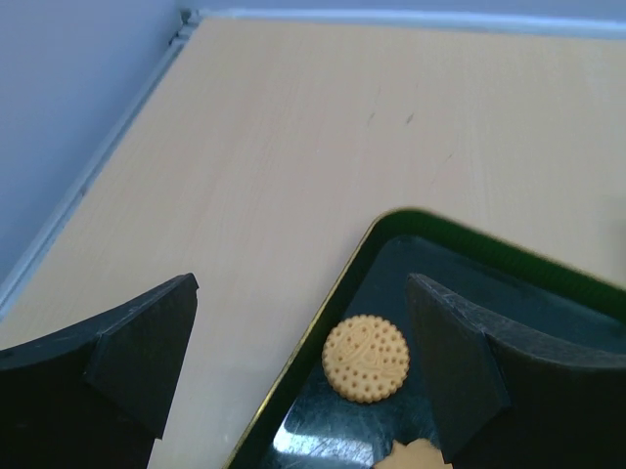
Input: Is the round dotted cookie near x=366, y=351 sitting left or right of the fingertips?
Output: right
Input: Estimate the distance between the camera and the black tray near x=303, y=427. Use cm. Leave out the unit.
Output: 20.4
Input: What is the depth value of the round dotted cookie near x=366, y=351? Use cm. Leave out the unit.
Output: 21.2
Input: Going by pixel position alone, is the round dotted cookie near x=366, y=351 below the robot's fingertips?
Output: yes
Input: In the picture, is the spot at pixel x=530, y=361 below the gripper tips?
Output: yes
